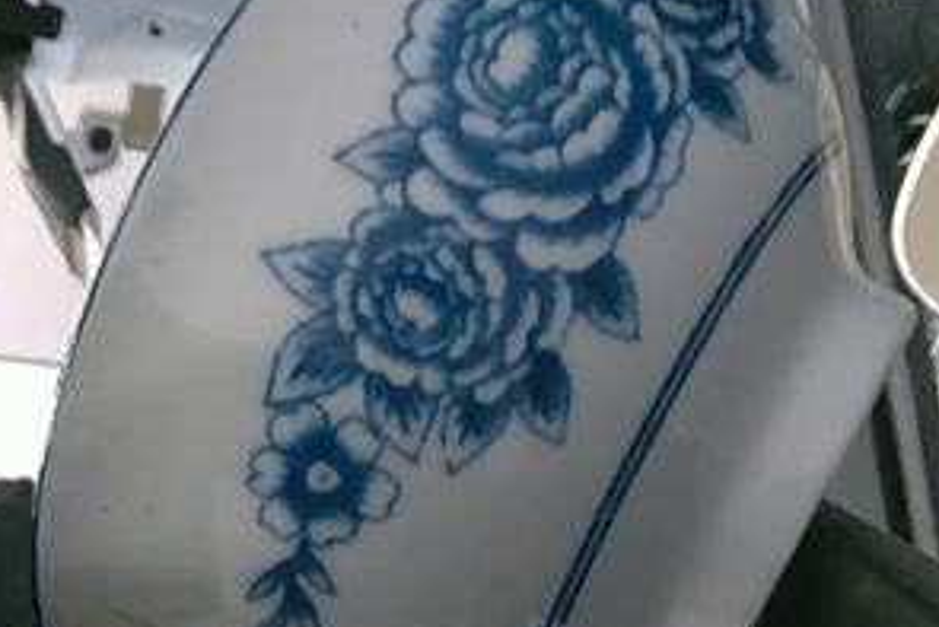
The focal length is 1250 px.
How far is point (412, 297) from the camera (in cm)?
10.1
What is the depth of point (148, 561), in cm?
10.7
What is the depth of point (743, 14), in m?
0.112
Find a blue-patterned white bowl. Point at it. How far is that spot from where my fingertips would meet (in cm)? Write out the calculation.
Where the fingertips would meet: at (386, 494), depth ≈ 14.9 cm
Blue-patterned white bowl: at (485, 351), depth ≈ 10.3 cm
Ahead = object depth − fingertip depth = 10.3 − 14.9 = -4.6 cm
Right of the fingertips ≈ 0.9 cm
Down from the fingertips ≈ -1.8 cm
Straight-line distance = √(ahead² + right² + down²) = √((-4.6)² + 0.9² + (-1.8)²) = 5.0 cm
